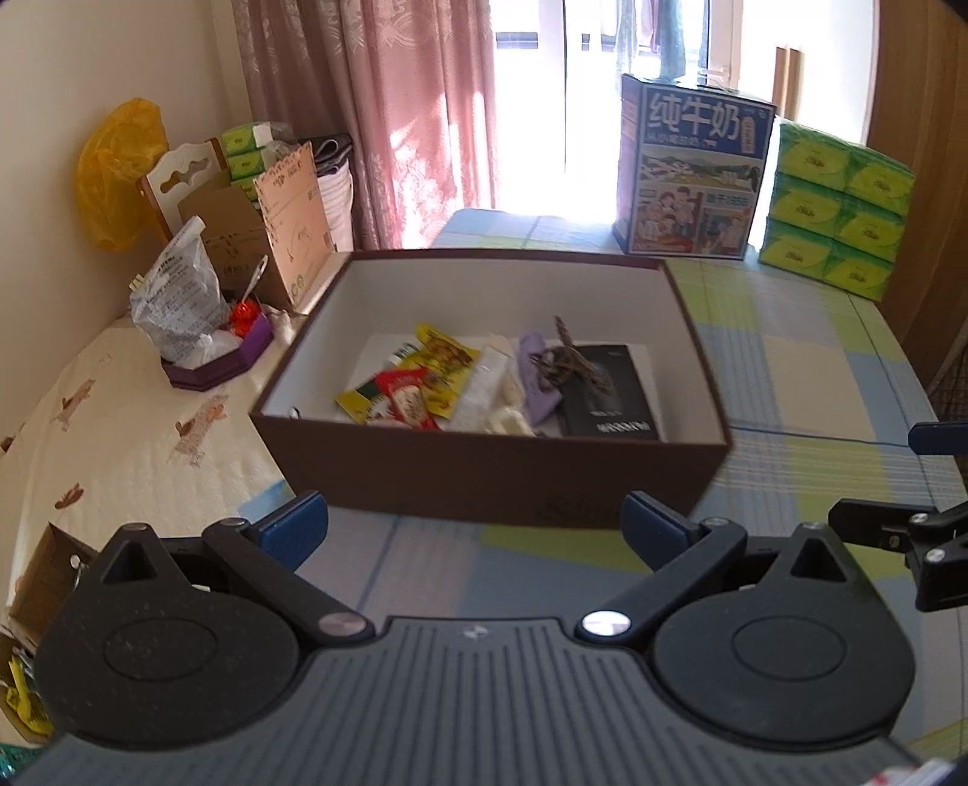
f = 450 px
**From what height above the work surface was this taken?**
about 331 millimeters

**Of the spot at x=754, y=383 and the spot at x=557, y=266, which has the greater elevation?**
the spot at x=557, y=266

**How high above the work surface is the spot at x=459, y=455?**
about 93 millimeters

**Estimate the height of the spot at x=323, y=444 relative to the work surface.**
about 93 millimeters

